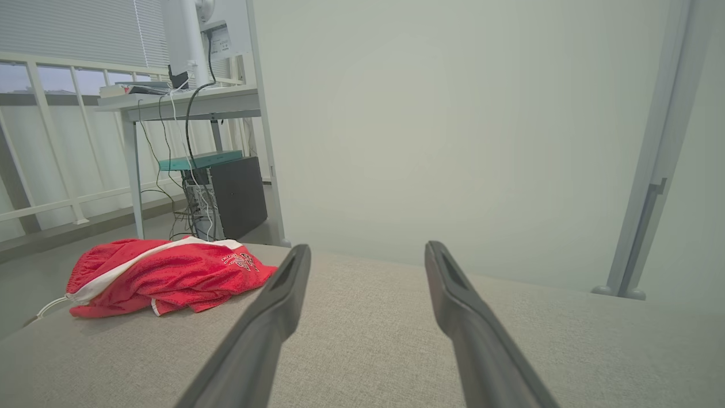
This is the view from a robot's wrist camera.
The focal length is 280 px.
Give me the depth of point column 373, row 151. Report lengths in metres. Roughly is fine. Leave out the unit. 0.79
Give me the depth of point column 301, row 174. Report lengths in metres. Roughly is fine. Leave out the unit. 0.90
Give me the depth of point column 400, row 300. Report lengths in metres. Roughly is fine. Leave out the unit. 0.39
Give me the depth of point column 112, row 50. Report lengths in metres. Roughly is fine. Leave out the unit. 2.08
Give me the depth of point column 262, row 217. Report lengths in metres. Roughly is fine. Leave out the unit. 1.98
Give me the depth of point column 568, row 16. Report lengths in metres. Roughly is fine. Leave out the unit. 0.55
